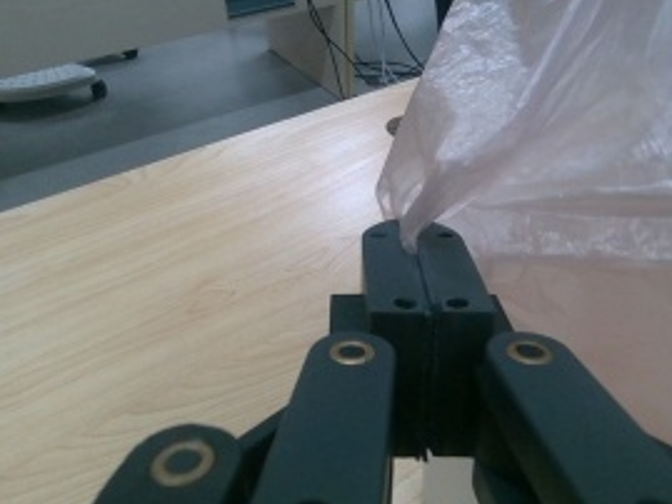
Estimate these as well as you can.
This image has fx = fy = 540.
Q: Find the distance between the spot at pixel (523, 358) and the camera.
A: 71 mm
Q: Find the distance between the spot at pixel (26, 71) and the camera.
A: 1296 mm
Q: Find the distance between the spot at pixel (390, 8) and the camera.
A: 1904 mm
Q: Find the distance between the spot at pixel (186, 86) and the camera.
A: 1910 mm
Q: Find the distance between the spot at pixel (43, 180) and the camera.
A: 1492 mm
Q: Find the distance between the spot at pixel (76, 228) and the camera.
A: 413 mm
